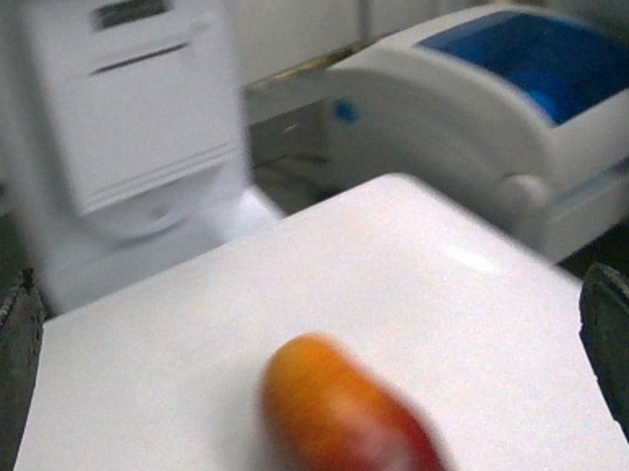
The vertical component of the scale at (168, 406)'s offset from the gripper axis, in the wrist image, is 21.3 cm down.
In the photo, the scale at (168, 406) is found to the left of the gripper.
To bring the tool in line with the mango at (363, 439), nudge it right.
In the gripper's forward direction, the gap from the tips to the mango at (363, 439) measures 9.0 cm.
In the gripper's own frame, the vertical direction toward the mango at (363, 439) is down.
